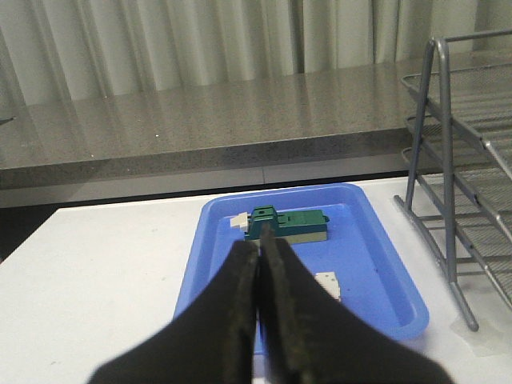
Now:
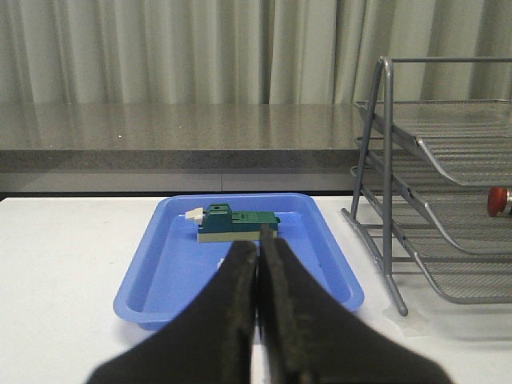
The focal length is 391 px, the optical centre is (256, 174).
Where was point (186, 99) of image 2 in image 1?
[219, 78]
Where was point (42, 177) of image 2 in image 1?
[89, 186]
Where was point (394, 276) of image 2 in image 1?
[459, 280]
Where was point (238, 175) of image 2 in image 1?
[280, 166]
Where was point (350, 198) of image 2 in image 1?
[403, 182]
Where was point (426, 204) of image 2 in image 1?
[498, 216]
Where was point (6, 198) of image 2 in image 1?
[58, 210]
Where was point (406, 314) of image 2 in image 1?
[476, 330]
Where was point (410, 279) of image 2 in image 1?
[477, 281]
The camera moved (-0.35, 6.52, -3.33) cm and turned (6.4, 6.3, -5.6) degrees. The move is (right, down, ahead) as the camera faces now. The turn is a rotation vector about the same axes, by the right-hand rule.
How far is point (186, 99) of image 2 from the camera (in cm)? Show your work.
In image 1: (219, 78)
Lens distortion: small
Without the rotation = (219, 78) rotated by (-6.4, -6.3, 5.6) degrees = (184, 117)
Parallax in y = 117 - 99 = 18 px
Pixels from centre = 117 - 174 = -57 px
Depth = (focal length * move down - pixels from centre * move ahead) / parallax = (391 * 6.52 - (-57) * (-3.33)) / 18 = (2549.32 - 189.81) / 18 = 2359.51 / 18 = 131.1 cm
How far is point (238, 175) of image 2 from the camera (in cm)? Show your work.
In image 1: (280, 166)
Lens distortion: small
Without the rotation = (280, 166) rotated by (-6.4, -6.3, 5.6) degrees = (236, 210)
Parallax in y = 210 - 175 = 35 px
Pixels from centre = 210 - 174 = 36 px
Depth = (focal length * move down - pixels from centre * move ahead) / parallax = (391 * 6.52 - 36 * (-3.33)) / 35 = (2549.32 - (-119.88)) / 35 = 2669.2 / 35 = 76.3 cm
